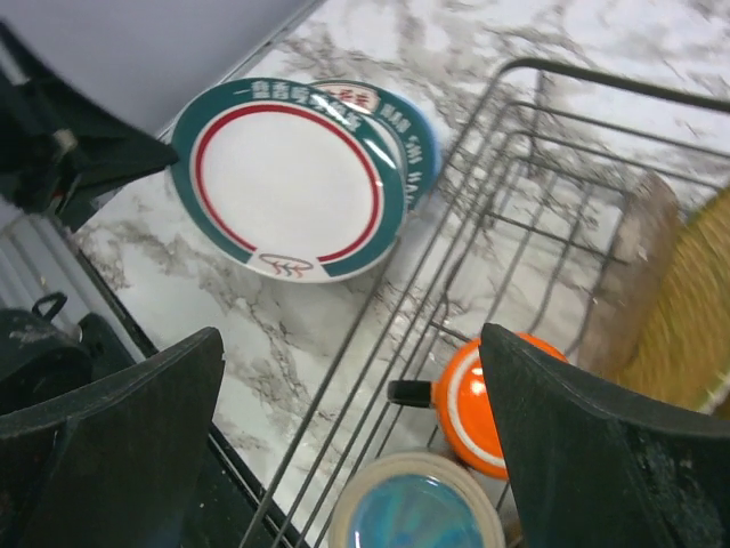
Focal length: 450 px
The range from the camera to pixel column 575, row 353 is 0.35 m.
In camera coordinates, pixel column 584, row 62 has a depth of 0.45 m.
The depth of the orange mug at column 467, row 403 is 0.25 m.
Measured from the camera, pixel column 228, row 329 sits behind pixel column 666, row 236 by 0.19 m.
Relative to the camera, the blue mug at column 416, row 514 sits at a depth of 0.21 m.
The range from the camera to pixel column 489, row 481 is 0.33 m.
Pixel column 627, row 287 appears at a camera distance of 0.24 m.
